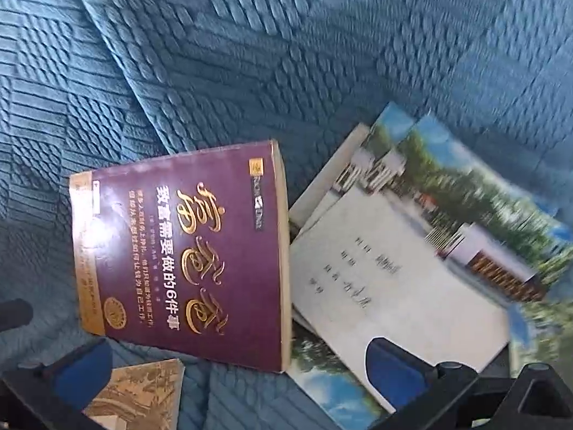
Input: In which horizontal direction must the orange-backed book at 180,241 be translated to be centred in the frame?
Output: right
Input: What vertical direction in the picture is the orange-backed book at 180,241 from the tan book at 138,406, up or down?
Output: up
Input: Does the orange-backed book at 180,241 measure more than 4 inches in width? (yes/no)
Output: yes
